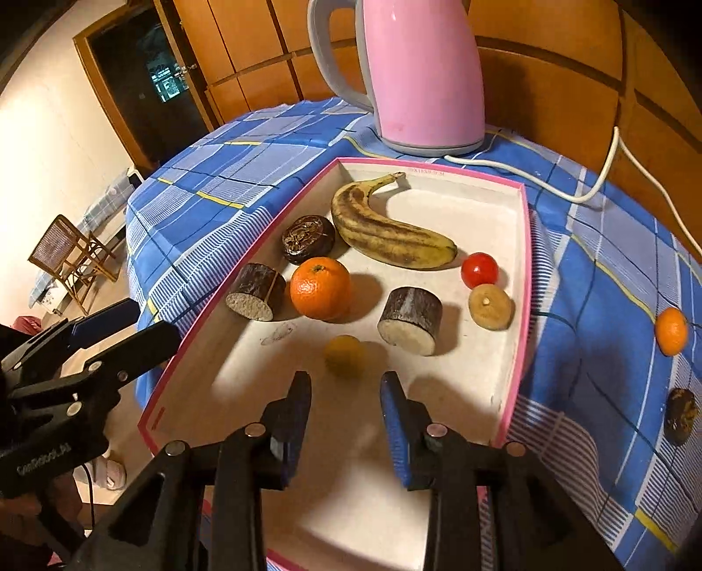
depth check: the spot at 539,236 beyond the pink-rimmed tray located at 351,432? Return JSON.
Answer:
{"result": true}
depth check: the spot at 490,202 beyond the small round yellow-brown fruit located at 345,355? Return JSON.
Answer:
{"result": true}
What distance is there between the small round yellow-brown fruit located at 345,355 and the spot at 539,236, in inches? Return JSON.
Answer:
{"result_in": 6.8}
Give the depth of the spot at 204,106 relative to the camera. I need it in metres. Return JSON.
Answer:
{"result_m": 1.236}
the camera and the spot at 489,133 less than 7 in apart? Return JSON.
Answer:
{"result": false}
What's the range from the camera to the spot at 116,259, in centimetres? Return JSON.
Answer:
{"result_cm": 149.9}
